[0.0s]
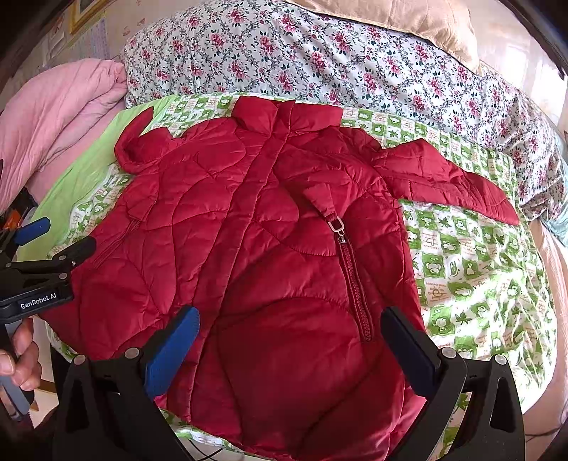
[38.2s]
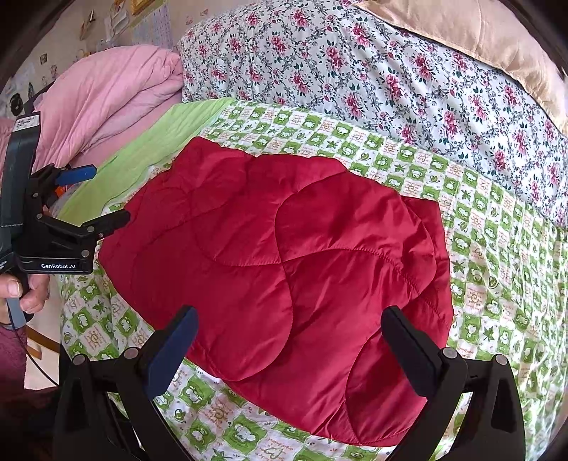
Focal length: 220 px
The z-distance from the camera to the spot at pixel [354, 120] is 453mm.
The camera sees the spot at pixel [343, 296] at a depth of 177mm.
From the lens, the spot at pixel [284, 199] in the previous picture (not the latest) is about 308mm away.
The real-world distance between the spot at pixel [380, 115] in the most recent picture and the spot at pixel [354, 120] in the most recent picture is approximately 72mm.
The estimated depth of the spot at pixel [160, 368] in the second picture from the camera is 64mm.
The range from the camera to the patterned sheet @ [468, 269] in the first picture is 253mm.
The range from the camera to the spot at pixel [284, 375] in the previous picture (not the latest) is 151mm.
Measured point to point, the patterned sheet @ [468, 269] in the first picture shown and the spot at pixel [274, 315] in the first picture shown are 301mm apart.
